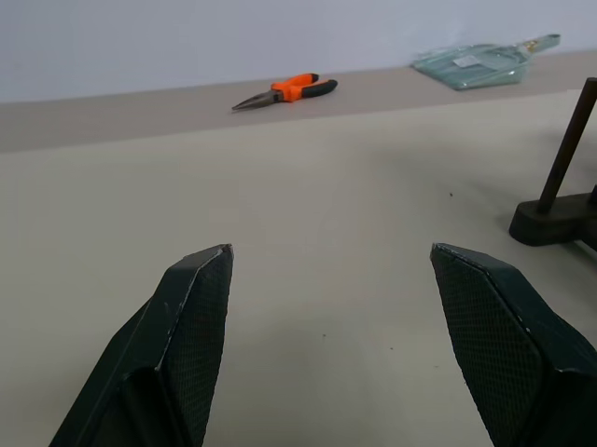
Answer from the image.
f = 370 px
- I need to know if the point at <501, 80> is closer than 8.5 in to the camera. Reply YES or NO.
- NO
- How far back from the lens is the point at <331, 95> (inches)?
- Looks like 19.0 in.
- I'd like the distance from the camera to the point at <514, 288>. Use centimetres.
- I'd say 7.1 cm.
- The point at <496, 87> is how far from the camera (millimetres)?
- 484 mm or so.
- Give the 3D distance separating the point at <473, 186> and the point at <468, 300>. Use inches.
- About 8.4 in, straight-line.
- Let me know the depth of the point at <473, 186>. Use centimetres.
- I'd estimate 26.8 cm.
